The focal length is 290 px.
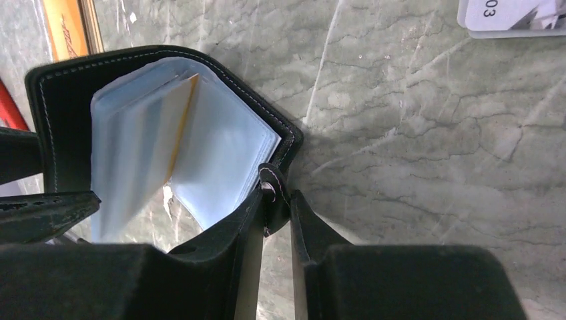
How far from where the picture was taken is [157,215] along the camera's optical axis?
0.828 feet

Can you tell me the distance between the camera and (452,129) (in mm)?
102

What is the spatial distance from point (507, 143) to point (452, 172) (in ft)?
0.064

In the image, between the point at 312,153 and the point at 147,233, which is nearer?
the point at 312,153

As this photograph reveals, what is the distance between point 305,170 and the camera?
0.475 ft

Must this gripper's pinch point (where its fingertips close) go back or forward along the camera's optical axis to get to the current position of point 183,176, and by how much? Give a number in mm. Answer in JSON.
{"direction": "forward", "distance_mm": 47}

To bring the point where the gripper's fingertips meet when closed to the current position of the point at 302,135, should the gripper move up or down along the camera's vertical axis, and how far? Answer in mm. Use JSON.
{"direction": "up", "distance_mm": 30}

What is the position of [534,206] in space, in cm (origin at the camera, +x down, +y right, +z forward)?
(1.6, 8.2, 9.5)

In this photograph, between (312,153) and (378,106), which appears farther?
(312,153)

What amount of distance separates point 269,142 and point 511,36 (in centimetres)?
9.9

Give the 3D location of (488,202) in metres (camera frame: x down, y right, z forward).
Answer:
(0.016, 0.072, 0.102)

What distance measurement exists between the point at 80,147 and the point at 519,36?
0.530ft

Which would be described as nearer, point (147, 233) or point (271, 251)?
point (271, 251)

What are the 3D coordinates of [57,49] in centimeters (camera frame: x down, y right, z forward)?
(-9.3, -19.8, 24.5)

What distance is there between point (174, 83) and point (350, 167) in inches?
3.90

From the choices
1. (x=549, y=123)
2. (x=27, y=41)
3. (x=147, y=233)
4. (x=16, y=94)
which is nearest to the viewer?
(x=549, y=123)

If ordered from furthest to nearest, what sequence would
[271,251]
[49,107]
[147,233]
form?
[147,233] > [271,251] > [49,107]

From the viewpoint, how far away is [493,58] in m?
0.090

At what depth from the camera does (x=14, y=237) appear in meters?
0.106

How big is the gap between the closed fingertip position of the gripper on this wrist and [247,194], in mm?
23

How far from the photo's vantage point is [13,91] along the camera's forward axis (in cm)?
37.5

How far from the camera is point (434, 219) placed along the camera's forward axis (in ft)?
0.380

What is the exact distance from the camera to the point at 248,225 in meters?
0.094

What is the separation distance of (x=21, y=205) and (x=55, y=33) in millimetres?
209

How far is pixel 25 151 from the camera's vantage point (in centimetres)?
11.9

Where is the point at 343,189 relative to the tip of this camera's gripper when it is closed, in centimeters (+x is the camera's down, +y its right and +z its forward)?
(-0.4, 3.1, -1.4)

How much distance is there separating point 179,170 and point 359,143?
0.128 m
